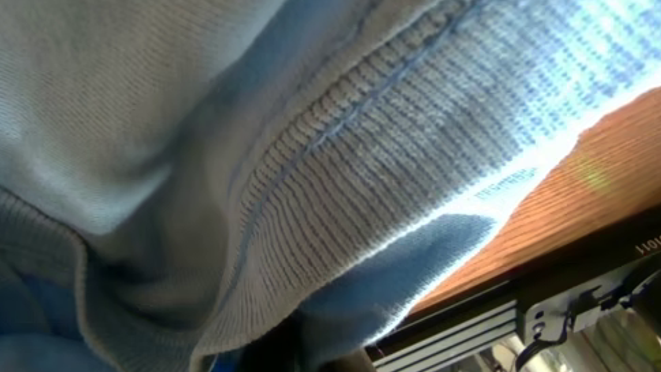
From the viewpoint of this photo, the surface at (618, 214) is 294 millimetres away.
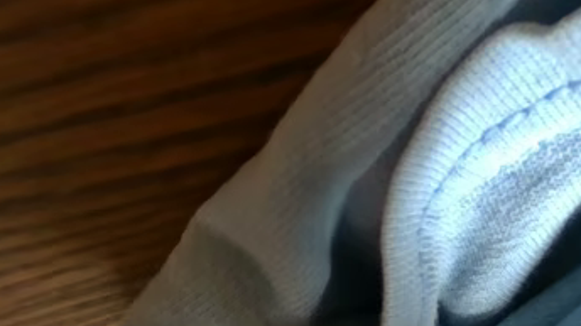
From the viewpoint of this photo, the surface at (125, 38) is 65 millimetres away.
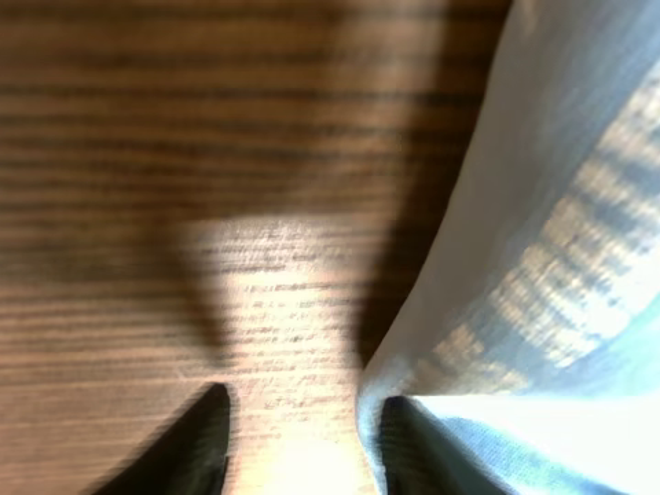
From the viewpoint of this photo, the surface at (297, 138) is 74 millimetres away.
